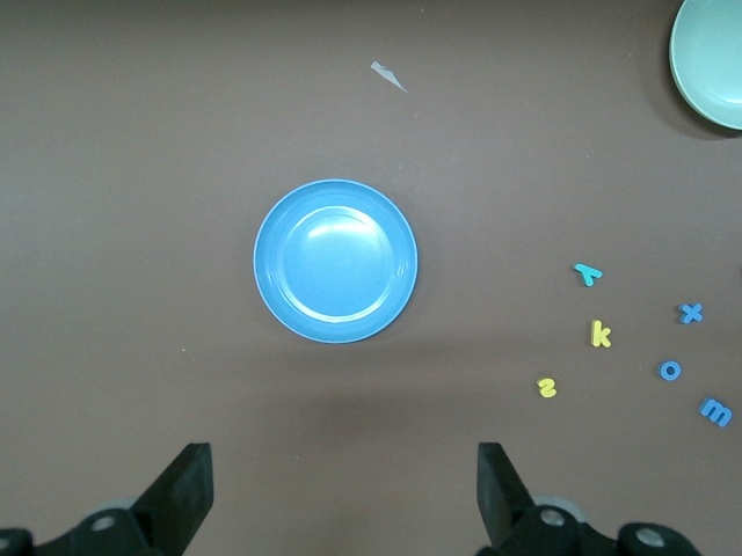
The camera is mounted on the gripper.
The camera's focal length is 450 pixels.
1. hand lined up w/ the blue plate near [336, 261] to within 30 mm?
No.
